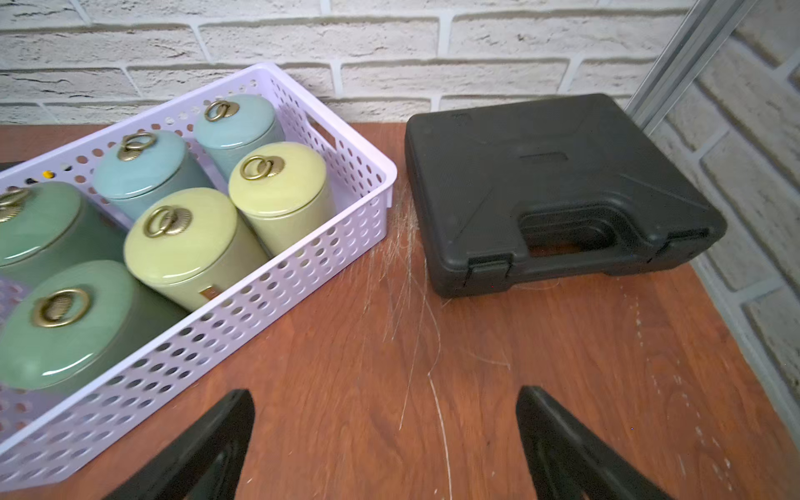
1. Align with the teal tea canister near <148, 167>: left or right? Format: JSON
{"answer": "left"}
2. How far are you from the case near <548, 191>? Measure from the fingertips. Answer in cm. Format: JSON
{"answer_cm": 22.1}
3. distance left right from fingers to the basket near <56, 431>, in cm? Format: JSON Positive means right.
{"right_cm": -20.2}
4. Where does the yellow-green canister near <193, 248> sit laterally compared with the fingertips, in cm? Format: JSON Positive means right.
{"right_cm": -14.2}
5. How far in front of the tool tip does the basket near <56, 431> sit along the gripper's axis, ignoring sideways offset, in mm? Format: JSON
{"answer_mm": 41}
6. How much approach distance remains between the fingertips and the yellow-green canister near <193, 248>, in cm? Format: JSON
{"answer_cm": 11.8}
